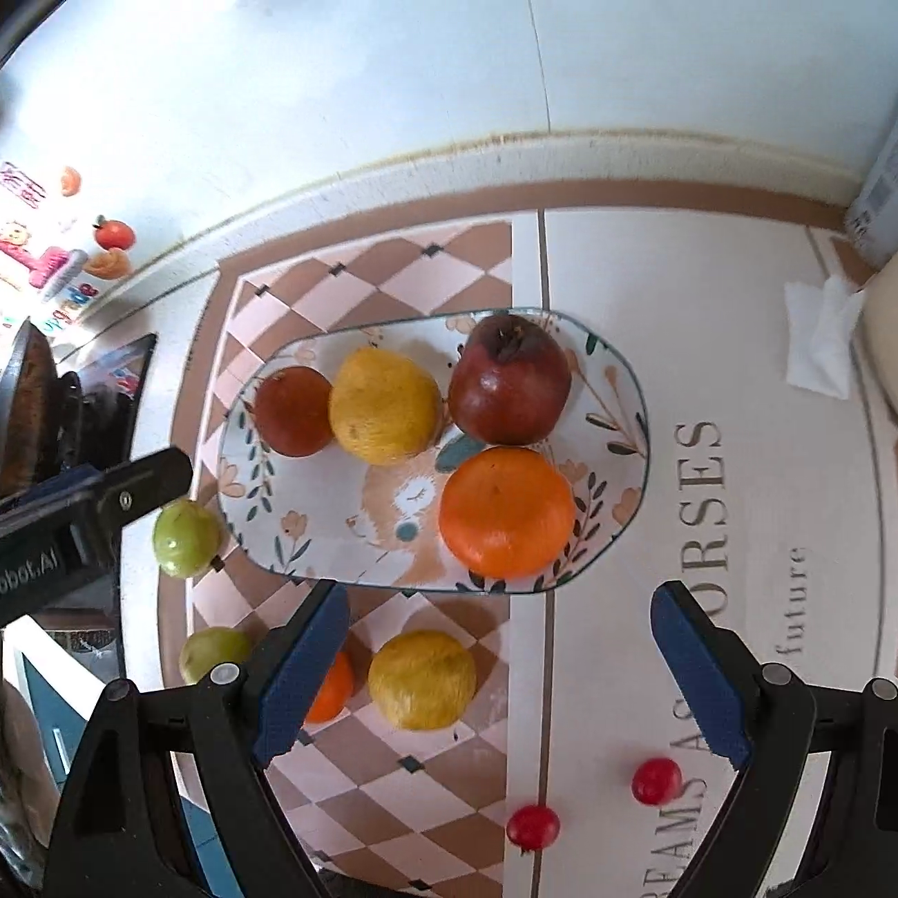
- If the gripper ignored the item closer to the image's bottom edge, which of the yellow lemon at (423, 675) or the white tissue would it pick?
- The white tissue.
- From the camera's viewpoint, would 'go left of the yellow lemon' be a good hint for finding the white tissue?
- No.
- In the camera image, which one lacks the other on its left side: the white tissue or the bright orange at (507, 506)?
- The bright orange.
